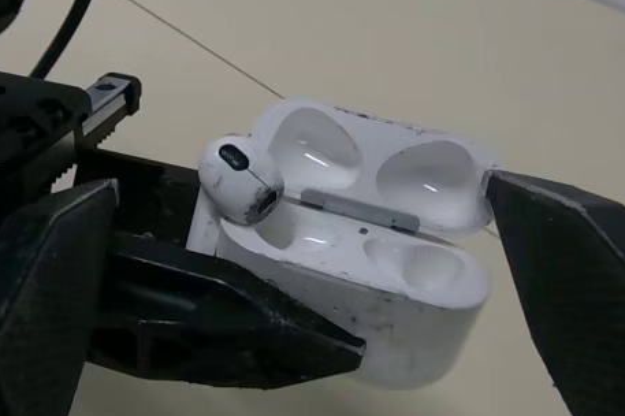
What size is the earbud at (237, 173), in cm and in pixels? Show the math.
True span ≈ 1.7 cm
Endpoints: (215, 141), (267, 215)
Span in the image = √((267 − 215)² + (215 − 141)²) = 90 px
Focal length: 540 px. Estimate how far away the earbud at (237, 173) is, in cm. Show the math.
Depth = focal length × true span ÷ span in the image = 540 × 1.7 ÷ 90 = 10.2 cm
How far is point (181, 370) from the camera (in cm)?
10.0
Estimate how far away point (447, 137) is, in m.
0.105
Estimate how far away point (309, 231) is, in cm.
10.3
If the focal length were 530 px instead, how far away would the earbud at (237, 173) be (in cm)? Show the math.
Depth = focal length × true span ÷ span in the image = 530 × 1.7 ÷ 90 = 10.0 cm
